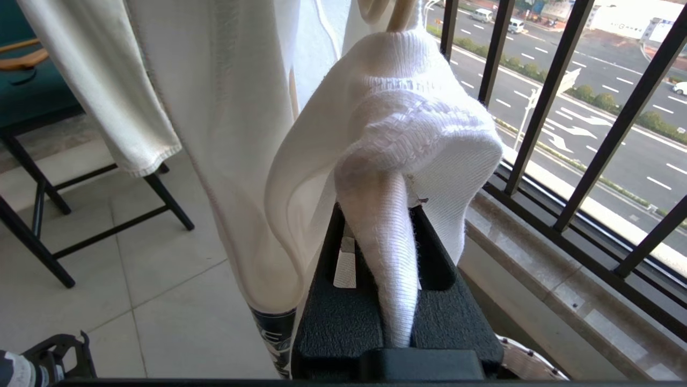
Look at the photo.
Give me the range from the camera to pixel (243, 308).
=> 1.068 metres, roughly.
